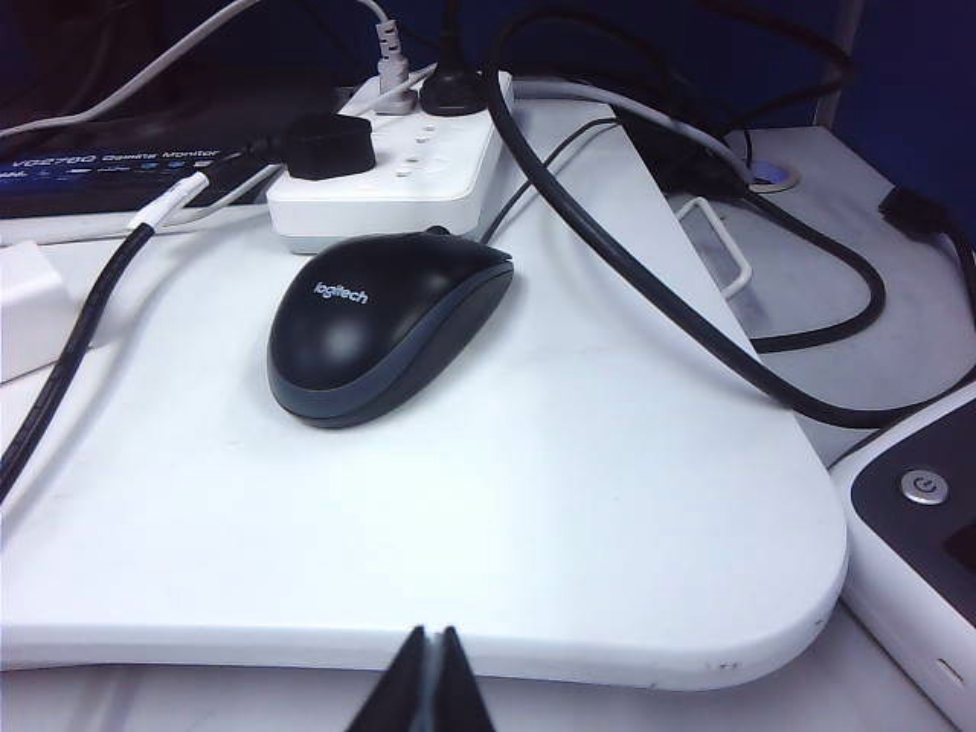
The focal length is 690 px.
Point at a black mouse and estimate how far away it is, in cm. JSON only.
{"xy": [377, 313], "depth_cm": 21.6}
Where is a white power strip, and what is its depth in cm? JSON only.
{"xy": [429, 179], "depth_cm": 30.3}
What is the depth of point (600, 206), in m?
0.336
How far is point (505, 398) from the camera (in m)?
0.229
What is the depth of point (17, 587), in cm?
18.0
